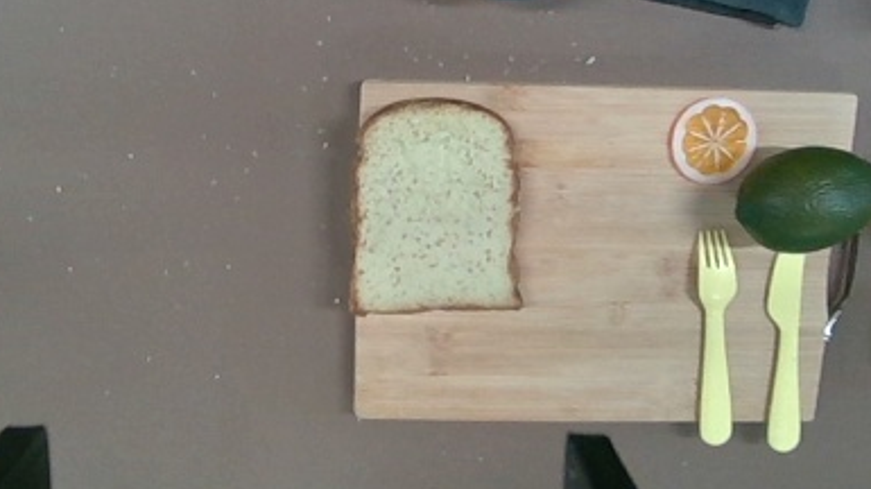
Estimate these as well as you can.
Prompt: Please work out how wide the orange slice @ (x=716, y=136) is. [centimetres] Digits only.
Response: 5.7

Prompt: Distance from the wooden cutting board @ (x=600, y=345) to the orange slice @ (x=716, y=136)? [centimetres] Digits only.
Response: 16.2

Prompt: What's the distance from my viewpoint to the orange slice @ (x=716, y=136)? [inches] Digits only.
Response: 22.5

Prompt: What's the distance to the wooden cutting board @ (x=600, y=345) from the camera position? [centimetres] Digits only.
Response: 60.4

